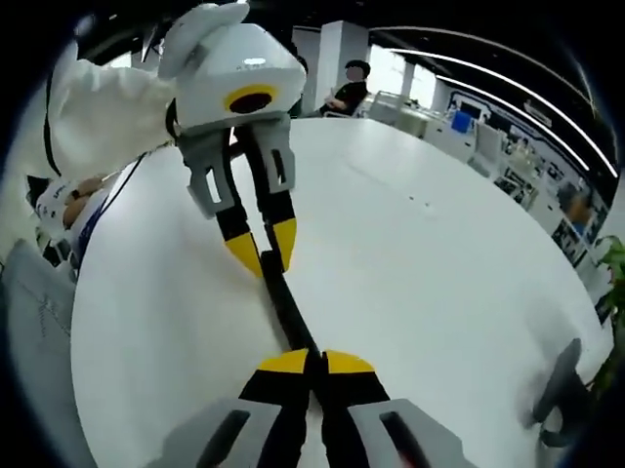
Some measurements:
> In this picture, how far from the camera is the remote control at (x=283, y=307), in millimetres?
164 millimetres
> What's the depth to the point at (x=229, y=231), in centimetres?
14.7 centimetres
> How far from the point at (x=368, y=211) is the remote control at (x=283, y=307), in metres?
0.209 metres
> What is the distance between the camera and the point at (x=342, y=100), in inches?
64.1 inches
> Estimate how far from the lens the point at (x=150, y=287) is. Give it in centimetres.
18.4 centimetres
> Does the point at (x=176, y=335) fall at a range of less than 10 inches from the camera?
yes
